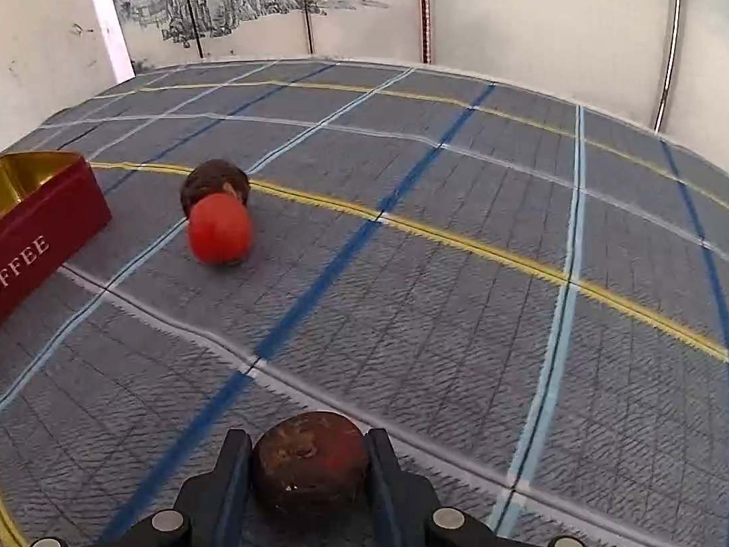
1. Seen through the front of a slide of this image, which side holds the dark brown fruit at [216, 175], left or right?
left
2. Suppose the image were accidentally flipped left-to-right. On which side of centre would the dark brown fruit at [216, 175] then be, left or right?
right
